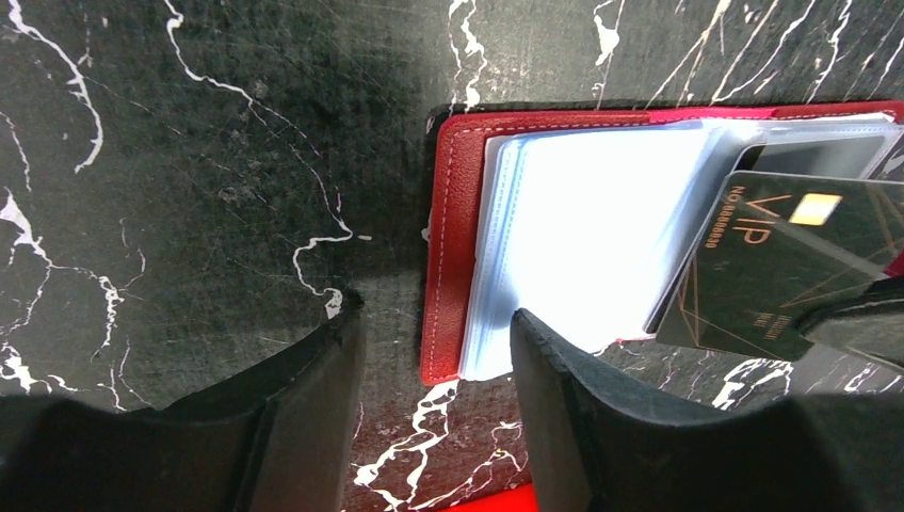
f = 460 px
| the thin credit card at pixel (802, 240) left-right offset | 114 mm right. |
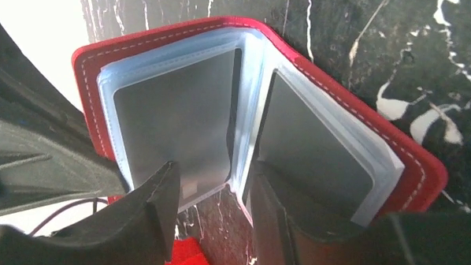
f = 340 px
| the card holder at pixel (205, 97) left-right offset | 3 mm left. |
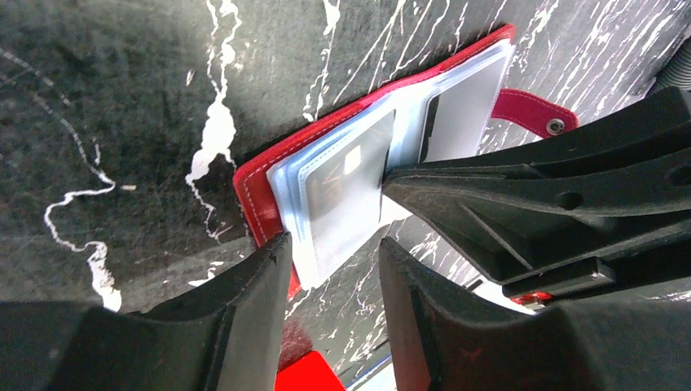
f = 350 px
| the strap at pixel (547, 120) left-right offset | 119 mm right. |
